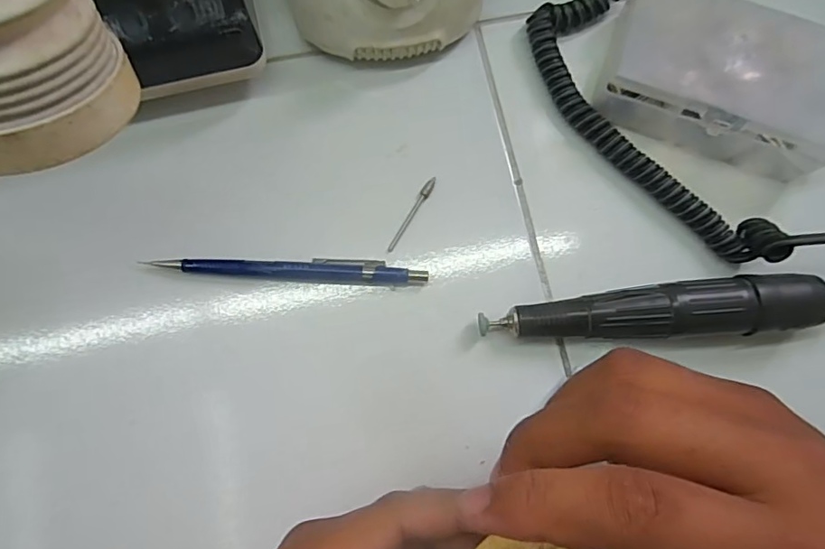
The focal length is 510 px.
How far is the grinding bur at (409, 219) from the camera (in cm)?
26.8
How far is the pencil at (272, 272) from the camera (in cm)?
25.8
